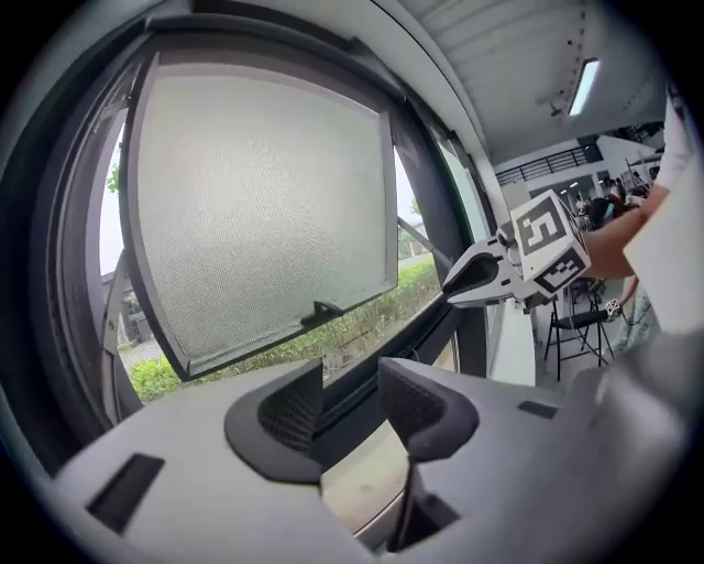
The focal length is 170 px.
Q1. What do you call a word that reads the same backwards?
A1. A palindrome

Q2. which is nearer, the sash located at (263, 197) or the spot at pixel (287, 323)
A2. The sash located at (263, 197).

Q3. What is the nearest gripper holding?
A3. Nothing; its jaws are open.

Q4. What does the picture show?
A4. A wide-angle view from a gripper facing an open, dark-framed window, with another hand-held gripper at the right and a room with people and a chair behind it.

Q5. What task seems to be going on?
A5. Someone seems to be opening or closing a window with hand-held grippers.

